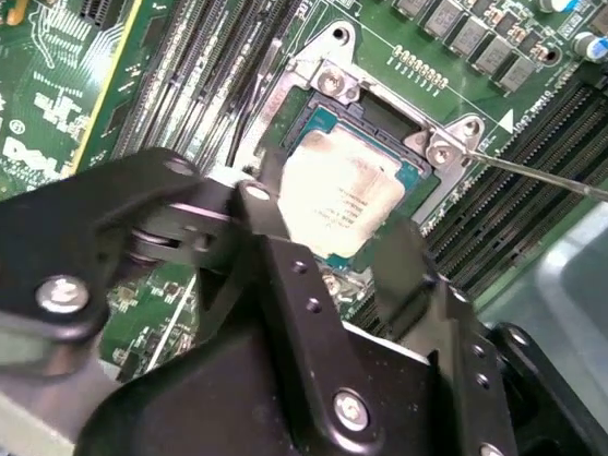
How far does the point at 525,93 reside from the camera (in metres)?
0.148

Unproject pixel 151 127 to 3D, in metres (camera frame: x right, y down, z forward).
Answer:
(-0.054, -0.036, 0.153)

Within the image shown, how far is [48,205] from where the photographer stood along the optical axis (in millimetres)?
75

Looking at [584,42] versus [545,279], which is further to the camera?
[545,279]

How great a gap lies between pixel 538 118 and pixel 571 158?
0.021m

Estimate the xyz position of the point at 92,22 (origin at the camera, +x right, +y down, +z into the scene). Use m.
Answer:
(-0.064, -0.062, 0.130)

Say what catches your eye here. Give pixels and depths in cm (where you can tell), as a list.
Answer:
- thin socket lever (567, 181)
- open socket (332, 82): 14.3 cm
- cpu (340, 196): 15.9 cm

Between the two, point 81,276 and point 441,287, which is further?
point 441,287

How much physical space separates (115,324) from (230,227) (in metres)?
0.134

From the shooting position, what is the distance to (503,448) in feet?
0.237

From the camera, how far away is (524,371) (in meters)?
0.106

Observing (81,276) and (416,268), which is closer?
(81,276)

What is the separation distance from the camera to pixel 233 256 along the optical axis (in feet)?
0.359

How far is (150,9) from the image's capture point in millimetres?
115

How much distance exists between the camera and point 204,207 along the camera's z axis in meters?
0.104

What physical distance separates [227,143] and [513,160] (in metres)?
0.104

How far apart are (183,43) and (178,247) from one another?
0.075 metres

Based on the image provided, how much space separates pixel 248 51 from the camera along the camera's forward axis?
0.141 metres
